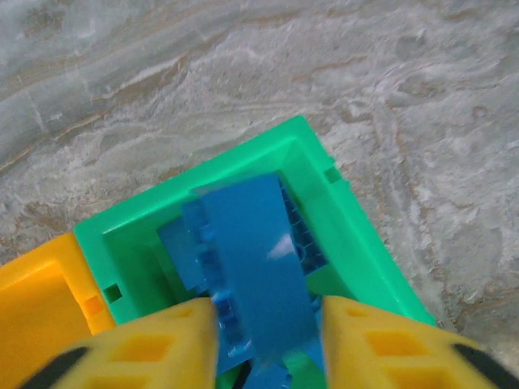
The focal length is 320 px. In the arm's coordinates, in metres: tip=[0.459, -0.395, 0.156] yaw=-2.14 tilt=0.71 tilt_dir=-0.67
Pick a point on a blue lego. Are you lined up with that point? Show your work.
Blue lego: pixel (259, 267)
Spot straight below the gripper: (267, 314)
Gap right in the image ≈ -0.003 m
Gap up in the image ≈ 0.014 m
Image right, in the arm's axes = (cos(yaw), sin(yaw)) = (cos(-2.14), sin(-2.14)) = (-0.539, -0.842)
Image up, in the arm's axes = (-sin(yaw), cos(yaw)) = (0.842, -0.539)
Move = gap right · image right + gap up · image up = -0.003 · (-0.539, -0.842) + 0.014 · (0.842, -0.539) = (0.013, -0.005) m
New position = tip + move = (0.459, -0.395) + (0.013, -0.005) = (0.472, -0.400) m
Length of the move = √(0.013² + (-0.005)²) = 0.014 m
Lined up (within 0.02 m)? 0.014 < 0.02, so yes
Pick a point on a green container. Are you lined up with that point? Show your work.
Green container: pixel (356, 234)
Spot straight below the gripper: (267, 314)
Gap right in the image ≈ 0.047 m
Gap up in the image ≈ 0.031 m
Image right, in the arm's axes = (cos(yaw), sin(yaw)) = (cos(-2.14), sin(-2.14)) = (-0.539, -0.842)
Image up, in the arm's axes = (-sin(yaw), cos(yaw)) = (0.842, -0.539)
Move = gap right · image right + gap up · image up = 0.047 · (-0.539, -0.842) + 0.031 · (0.842, -0.539) = (0.001, -0.056) m
New position = tip + move = (0.459, -0.395) + (0.001, -0.056) = (0.460, -0.451) m
Length of the move = √(0.001² + (-0.056)²) = 0.056 m
Lined up (within 0.02 m)? 0.056 ≥ 0.02, so no
